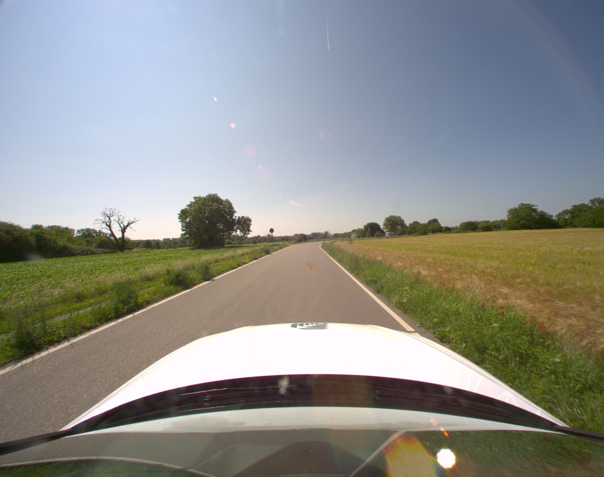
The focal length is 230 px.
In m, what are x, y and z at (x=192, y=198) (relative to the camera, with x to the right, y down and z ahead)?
(-31.31, -10.66, 62.44)

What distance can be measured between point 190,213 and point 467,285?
61.0 meters

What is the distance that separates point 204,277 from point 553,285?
403 inches

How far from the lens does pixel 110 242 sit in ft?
180

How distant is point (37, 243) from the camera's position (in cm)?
4299

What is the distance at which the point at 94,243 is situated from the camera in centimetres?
6551

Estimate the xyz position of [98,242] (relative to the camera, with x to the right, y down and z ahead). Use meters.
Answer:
(-55.20, 1.41, 60.08)

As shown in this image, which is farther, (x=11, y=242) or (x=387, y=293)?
(x=11, y=242)

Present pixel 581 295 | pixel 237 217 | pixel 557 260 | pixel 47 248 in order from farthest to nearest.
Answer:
1. pixel 237 217
2. pixel 47 248
3. pixel 557 260
4. pixel 581 295

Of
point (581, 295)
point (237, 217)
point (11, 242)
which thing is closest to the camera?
point (581, 295)

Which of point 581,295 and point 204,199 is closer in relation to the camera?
point 581,295

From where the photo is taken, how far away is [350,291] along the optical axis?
632 centimetres

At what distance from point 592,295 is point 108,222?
7601cm

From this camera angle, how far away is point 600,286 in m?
4.95

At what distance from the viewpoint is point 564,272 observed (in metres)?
7.34

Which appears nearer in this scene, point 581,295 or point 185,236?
point 581,295

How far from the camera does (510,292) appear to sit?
4.53 metres

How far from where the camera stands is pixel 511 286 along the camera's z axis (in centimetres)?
497

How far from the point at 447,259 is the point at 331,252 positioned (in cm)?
927

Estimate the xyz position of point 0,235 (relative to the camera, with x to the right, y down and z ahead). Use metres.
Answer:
(-50.79, -0.21, 37.51)

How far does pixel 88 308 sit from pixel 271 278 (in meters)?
5.13

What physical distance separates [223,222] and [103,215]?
29.3m

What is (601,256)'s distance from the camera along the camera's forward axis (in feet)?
32.6
